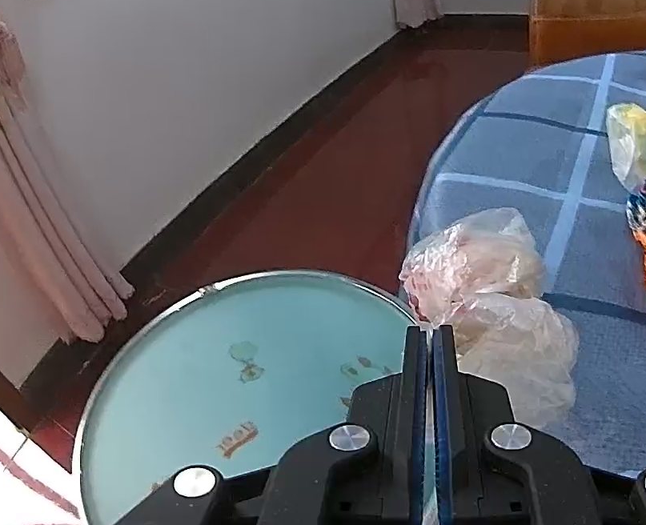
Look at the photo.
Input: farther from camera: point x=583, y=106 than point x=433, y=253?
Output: Yes
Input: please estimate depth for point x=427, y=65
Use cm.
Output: Approx. 226.7 centimetres
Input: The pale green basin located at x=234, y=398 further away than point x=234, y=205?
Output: No
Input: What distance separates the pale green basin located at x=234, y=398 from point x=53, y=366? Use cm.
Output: Approx. 95.4 centimetres
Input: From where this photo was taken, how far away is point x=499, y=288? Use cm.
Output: Approx. 15.4 centimetres
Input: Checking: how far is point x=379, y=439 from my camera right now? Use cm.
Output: Approx. 8.6 centimetres
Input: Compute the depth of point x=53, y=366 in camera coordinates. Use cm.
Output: Approx. 108.4 centimetres
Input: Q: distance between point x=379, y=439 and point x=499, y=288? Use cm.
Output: Approx. 8.7 centimetres
